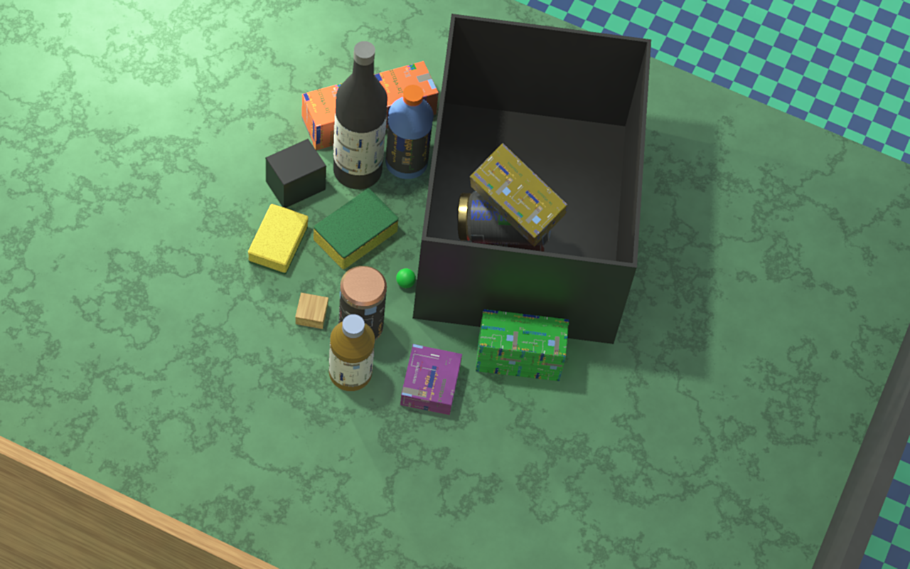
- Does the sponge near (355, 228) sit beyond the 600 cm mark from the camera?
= no
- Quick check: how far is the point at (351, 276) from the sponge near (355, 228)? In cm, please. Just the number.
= 16
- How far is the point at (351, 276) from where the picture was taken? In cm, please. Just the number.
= 276
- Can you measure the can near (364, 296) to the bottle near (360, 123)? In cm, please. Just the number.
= 27
